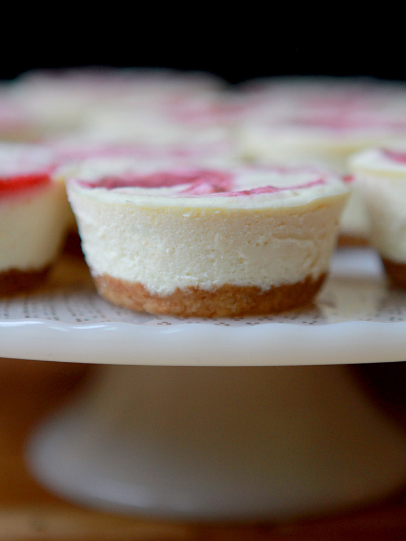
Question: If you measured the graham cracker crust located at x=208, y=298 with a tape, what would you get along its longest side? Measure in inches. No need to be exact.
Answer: Somewhere around 2 in.

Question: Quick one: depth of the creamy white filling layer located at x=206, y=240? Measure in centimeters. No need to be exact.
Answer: It's about 23 cm away.

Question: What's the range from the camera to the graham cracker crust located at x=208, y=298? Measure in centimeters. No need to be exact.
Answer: Approximately 24 cm.

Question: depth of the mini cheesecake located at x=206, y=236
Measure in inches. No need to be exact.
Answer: The depth is 9 in.

